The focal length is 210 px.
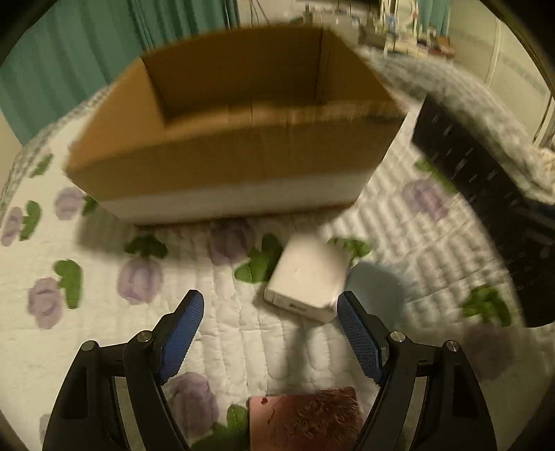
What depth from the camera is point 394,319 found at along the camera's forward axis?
5.03 inches

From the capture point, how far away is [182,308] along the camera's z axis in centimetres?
9.1

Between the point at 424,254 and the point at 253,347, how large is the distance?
0.146 metres

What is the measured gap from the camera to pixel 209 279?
156 mm

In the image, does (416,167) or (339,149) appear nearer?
(339,149)

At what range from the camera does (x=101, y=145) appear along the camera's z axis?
0.123m

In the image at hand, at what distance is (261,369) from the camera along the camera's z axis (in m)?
0.119

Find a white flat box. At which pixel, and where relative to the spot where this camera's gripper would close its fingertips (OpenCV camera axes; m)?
(309, 281), offset (0.026, -0.006, 0.004)

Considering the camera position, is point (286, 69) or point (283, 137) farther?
point (286, 69)

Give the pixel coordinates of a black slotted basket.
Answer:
(486,194)

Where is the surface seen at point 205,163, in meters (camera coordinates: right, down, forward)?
(-0.033, -0.038, 0.103)

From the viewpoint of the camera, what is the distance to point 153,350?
0.211 ft

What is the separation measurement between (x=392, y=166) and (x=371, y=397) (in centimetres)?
20.2

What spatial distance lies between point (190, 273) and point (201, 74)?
0.759 ft

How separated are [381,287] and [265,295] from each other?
8.6 centimetres

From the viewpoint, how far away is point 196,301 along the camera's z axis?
10.3 cm

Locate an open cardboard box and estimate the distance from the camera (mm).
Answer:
(222, 152), 98 mm

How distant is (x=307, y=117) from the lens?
83 mm

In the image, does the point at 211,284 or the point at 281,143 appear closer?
the point at 281,143

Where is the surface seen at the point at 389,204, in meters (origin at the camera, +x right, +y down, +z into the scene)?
(0.108, -0.029, 0.168)
